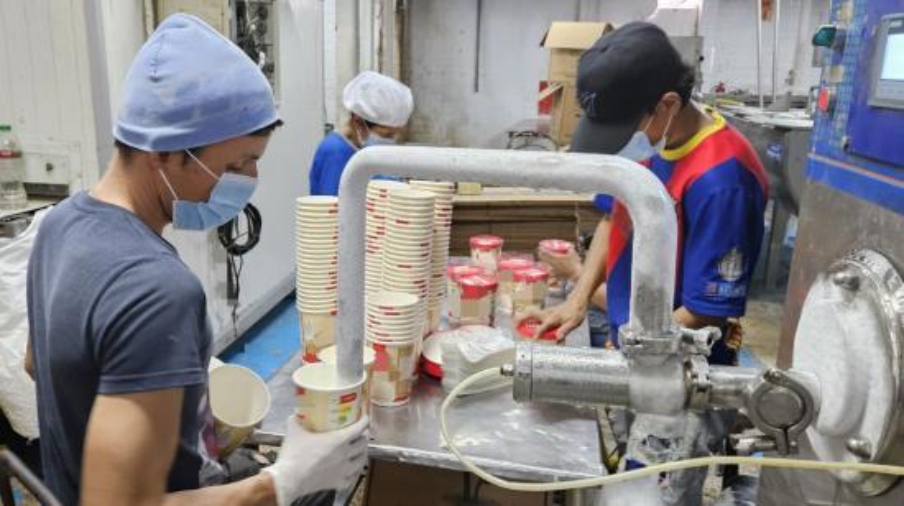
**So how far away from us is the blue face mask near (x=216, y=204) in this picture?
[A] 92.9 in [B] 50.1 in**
B

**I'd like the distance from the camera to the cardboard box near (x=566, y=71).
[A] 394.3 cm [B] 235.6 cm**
A

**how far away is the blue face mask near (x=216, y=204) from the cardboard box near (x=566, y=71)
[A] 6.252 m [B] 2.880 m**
B

